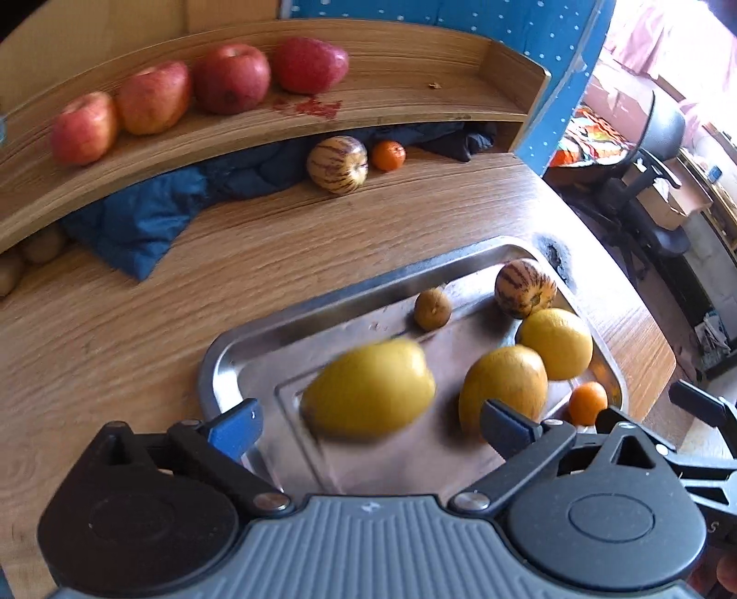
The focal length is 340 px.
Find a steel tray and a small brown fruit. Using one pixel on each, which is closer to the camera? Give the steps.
Steel tray: pixel (240, 341), depth ≈ 20.0 cm
Small brown fruit: pixel (432, 309), depth ≈ 23.1 cm
Comparison: 20.0 < 23.1
Closer: steel tray
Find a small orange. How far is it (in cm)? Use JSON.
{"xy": [587, 402], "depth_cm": 21.1}
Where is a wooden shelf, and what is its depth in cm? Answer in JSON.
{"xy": [392, 83], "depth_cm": 30.8}
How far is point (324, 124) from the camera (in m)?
0.250
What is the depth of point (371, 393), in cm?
17.0
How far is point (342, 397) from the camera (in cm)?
17.3
